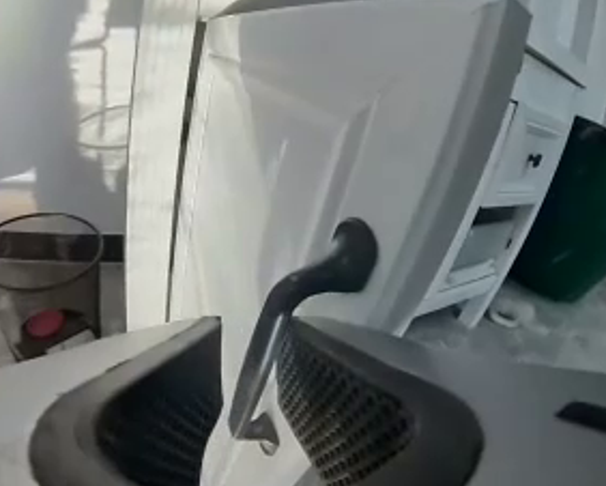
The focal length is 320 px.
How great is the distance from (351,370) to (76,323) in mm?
731

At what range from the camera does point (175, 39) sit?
24.2 centimetres

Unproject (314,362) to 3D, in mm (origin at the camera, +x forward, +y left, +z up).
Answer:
(90, -4, -32)

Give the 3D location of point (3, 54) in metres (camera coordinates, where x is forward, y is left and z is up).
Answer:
(0.444, 0.652, 0.378)

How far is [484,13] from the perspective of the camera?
6.4 cm

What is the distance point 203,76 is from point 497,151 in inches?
22.39

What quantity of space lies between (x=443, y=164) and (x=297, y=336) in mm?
62

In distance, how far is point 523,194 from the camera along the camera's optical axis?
28.48 inches

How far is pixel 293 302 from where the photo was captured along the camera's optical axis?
0.346ft

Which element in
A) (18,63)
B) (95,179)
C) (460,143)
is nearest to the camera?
(460,143)

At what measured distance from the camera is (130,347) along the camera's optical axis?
0.078 meters

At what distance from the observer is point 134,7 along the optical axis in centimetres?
52.2

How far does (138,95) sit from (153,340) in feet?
0.866

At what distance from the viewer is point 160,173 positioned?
1.022 feet

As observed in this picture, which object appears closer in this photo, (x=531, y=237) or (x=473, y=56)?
(x=473, y=56)

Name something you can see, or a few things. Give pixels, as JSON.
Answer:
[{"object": "handle", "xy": [258, 360]}]

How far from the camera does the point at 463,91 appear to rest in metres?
0.074

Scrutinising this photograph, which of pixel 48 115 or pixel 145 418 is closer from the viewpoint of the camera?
pixel 145 418
